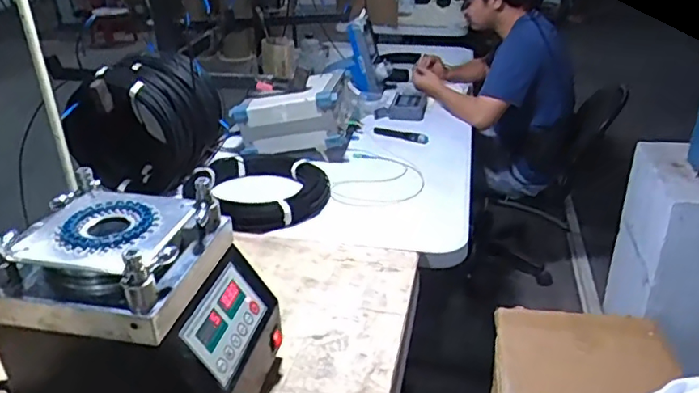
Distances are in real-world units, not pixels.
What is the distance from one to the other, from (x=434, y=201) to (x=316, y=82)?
0.47 m

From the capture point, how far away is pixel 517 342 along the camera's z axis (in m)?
1.10

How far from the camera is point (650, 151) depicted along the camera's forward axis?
5.492ft

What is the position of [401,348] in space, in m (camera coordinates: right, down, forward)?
(0.081, 0.238, 0.901)

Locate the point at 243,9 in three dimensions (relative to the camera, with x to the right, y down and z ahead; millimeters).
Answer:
(-414, -734, 2267)

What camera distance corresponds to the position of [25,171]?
1.55m

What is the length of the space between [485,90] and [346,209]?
24.33 inches

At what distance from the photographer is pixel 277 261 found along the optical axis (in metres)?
1.10

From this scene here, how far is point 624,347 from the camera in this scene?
1.07 metres

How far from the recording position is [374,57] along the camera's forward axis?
6.457 ft

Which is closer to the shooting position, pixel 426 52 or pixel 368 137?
pixel 368 137

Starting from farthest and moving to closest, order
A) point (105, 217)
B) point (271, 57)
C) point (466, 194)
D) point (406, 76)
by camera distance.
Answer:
point (406, 76) > point (271, 57) > point (466, 194) > point (105, 217)

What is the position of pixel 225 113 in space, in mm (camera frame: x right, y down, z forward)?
(-347, -231, 1613)

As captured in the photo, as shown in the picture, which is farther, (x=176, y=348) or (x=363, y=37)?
(x=363, y=37)

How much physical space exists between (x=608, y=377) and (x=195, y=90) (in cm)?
112.4

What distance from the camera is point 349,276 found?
3.514 feet

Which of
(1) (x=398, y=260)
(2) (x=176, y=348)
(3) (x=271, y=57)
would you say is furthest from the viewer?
(3) (x=271, y=57)

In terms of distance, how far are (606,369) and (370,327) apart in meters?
0.45

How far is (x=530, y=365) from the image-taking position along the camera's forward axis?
3.455 ft

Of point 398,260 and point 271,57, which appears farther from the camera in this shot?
point 271,57

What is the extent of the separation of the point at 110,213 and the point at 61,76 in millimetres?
1123

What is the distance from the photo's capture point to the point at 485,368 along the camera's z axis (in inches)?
74.70

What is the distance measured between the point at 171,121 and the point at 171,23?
43.3 cm
